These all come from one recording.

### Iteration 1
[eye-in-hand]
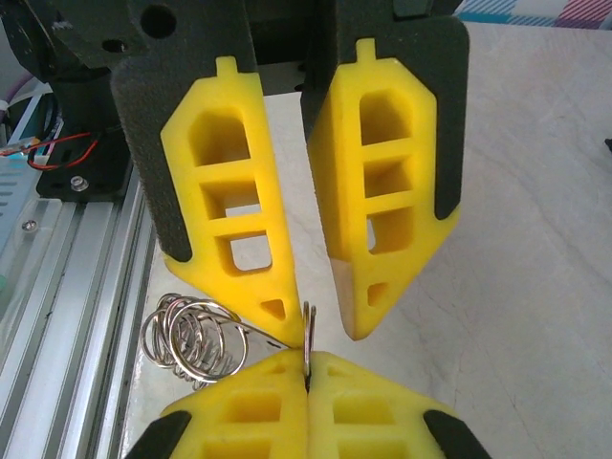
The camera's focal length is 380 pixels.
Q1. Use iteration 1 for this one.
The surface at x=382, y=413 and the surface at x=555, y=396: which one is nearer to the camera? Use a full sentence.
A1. Weighing the surface at x=382, y=413 against the surface at x=555, y=396 for camera distance, the nearer is the surface at x=382, y=413.


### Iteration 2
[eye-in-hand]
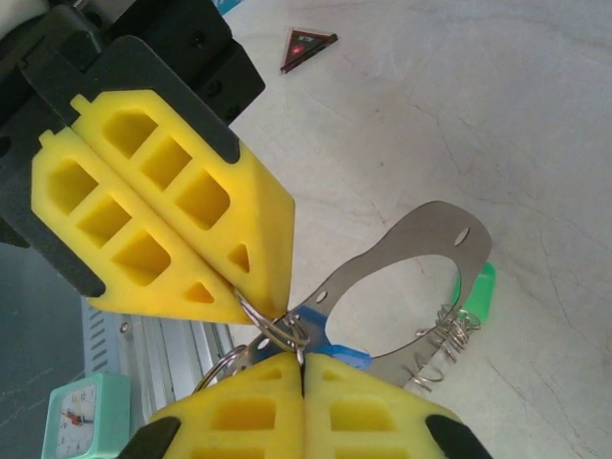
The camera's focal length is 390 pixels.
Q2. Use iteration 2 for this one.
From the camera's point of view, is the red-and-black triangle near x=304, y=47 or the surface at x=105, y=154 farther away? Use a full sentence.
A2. Between the surface at x=105, y=154 and the red-and-black triangle near x=304, y=47, the one lying at greater depth is the red-and-black triangle near x=304, y=47.


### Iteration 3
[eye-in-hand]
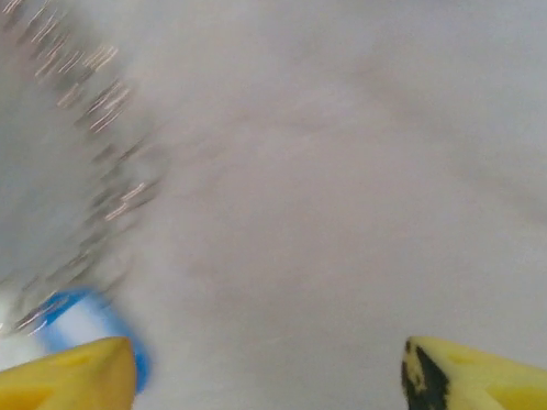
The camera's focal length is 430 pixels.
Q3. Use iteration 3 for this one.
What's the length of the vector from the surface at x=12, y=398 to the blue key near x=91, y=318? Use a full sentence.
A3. The distance separating the surface at x=12, y=398 and the blue key near x=91, y=318 is roughly 10.6 centimetres.

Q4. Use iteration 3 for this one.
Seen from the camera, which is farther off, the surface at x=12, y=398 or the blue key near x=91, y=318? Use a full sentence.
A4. Between the surface at x=12, y=398 and the blue key near x=91, y=318, the one lying at greater depth is the blue key near x=91, y=318.

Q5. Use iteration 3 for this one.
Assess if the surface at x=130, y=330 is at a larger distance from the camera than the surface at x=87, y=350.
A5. Yes.

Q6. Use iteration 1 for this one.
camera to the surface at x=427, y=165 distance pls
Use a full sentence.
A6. The z-distance from the camera to the surface at x=427, y=165 is 7.9 centimetres.

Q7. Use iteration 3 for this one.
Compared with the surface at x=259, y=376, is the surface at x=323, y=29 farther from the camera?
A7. Yes.

